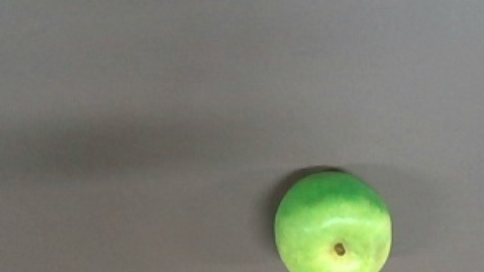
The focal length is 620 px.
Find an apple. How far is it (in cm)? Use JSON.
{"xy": [333, 229], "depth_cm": 41.2}
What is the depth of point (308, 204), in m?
0.418
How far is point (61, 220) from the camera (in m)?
0.488
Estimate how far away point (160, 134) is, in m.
0.452
